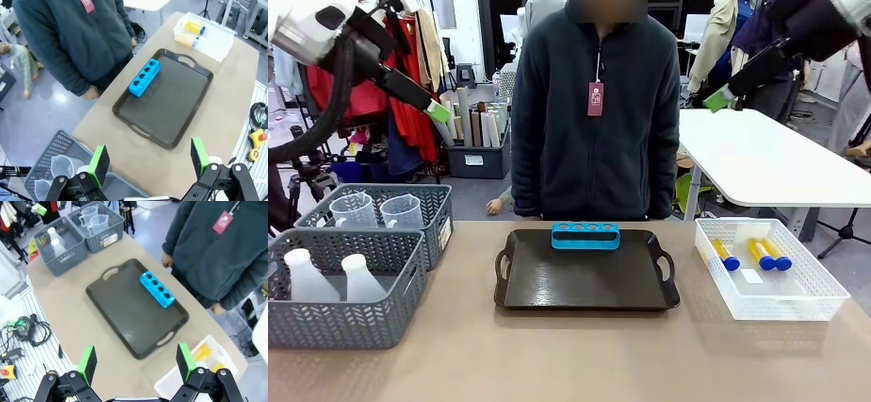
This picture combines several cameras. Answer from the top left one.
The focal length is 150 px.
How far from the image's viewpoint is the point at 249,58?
64.8 cm

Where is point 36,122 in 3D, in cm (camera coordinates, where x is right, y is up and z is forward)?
(-127.1, -25.9, 167.7)

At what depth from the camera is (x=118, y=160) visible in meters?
0.538

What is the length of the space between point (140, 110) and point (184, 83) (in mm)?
222

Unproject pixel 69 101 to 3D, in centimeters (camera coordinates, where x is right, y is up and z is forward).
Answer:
(-79.6, 1.2, 173.9)

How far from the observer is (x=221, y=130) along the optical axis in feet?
1.748

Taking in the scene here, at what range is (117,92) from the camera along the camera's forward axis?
0.651 meters

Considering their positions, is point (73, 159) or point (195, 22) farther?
point (195, 22)

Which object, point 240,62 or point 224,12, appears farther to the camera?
point 224,12

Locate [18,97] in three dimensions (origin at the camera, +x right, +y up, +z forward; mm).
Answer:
(-1838, 88, 1902)

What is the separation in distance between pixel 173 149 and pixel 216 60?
0.476 m

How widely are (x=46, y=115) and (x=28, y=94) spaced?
0.508 meters

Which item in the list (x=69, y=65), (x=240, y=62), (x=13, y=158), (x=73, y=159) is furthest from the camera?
(x=13, y=158)

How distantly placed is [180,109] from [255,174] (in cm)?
55.6

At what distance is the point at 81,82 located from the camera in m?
0.655

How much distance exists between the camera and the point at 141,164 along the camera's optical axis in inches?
20.59

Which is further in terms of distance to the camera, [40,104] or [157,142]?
[40,104]

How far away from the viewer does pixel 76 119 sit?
164.3 centimetres

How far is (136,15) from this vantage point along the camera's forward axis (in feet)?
7.302

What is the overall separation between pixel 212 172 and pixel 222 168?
13mm

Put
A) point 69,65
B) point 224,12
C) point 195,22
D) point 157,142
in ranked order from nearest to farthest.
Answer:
point 157,142 → point 69,65 → point 195,22 → point 224,12

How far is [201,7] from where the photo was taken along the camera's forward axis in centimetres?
215.3

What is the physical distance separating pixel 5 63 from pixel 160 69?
11.038 feet
